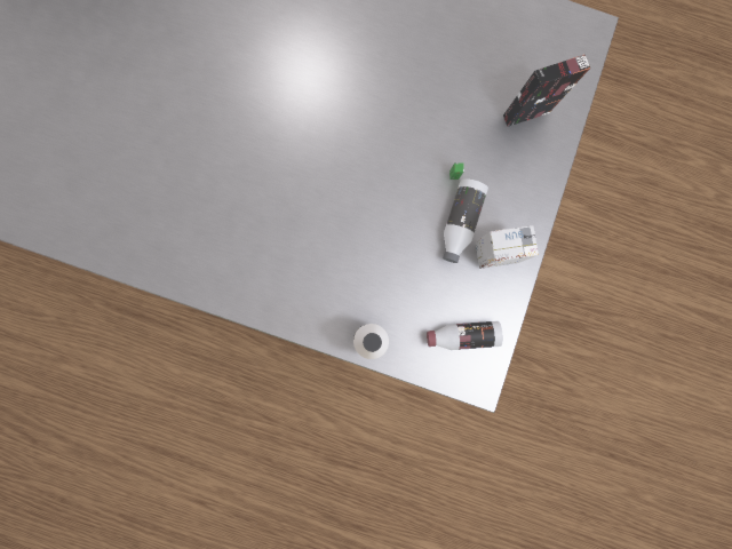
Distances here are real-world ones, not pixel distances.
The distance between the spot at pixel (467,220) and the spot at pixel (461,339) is 22.1 centimeters.
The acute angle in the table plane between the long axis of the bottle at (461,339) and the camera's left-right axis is 4°.
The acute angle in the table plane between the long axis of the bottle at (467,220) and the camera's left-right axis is 72°.
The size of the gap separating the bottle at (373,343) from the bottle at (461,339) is 8.0 centimeters.
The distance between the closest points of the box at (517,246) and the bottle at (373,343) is 22.6 centimeters.
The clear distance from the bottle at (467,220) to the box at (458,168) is 0.9 centimeters.
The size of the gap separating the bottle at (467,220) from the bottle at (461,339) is 11.4 centimeters.
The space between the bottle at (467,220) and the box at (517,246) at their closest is 1.1 centimeters.
